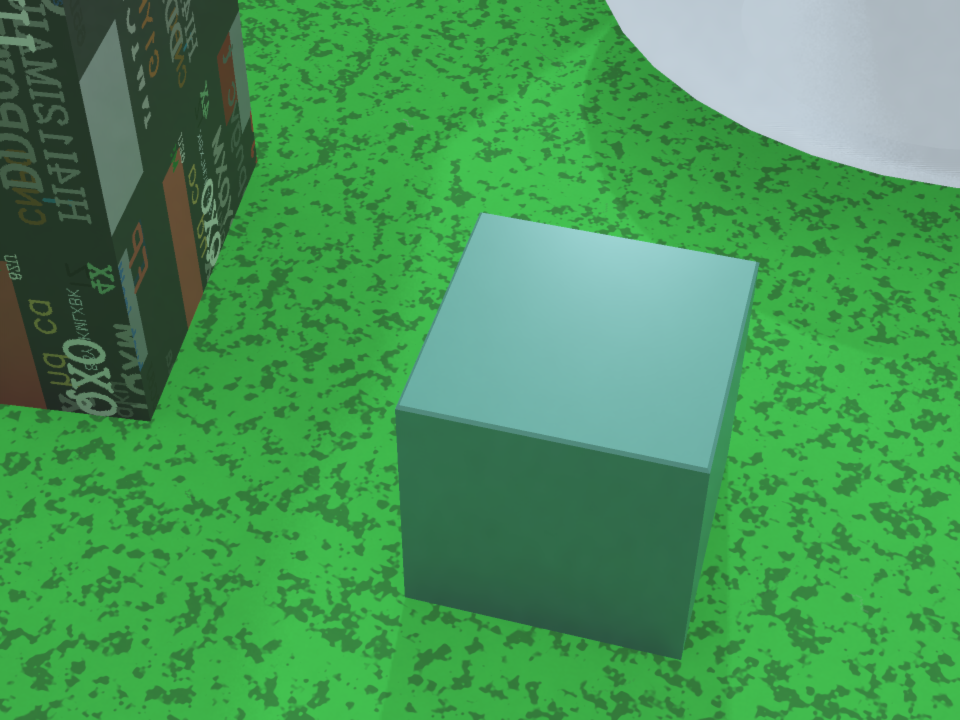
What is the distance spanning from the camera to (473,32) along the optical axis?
17.00 inches

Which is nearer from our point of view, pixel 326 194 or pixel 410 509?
pixel 410 509

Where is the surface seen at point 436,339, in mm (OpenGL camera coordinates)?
(-7, 3, -274)

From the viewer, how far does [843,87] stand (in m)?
0.407

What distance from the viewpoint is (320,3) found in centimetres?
44.2

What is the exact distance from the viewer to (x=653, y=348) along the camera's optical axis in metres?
0.273

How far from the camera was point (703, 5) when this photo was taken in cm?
42.5

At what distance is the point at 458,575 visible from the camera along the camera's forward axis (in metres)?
0.290

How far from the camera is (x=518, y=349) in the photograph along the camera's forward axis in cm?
27.3

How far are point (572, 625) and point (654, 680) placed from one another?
0.017m

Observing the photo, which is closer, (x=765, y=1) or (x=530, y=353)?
(x=530, y=353)

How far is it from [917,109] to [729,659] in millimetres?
172

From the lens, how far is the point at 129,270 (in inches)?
12.09

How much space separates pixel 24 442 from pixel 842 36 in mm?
234

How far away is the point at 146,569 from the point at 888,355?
0.527 ft

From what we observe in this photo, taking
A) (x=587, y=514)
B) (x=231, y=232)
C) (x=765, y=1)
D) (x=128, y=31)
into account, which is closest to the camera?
(x=587, y=514)

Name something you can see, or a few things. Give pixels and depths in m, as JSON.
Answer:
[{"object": "block", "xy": [572, 431], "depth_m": 0.259}]

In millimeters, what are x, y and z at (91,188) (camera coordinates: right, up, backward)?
(-69, 31, -288)
